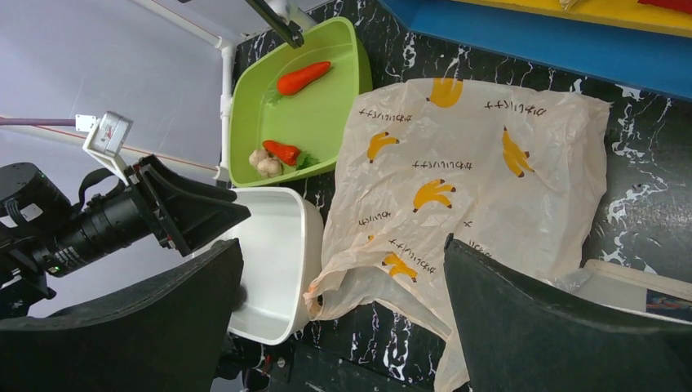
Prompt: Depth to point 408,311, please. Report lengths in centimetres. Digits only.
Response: 51.1

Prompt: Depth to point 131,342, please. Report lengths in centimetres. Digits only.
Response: 7.3

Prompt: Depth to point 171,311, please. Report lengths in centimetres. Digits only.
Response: 8.9

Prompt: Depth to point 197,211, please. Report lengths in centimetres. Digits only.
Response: 37.7

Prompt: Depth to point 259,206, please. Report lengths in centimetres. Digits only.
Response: 78.9

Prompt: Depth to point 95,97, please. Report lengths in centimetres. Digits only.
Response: 75.4

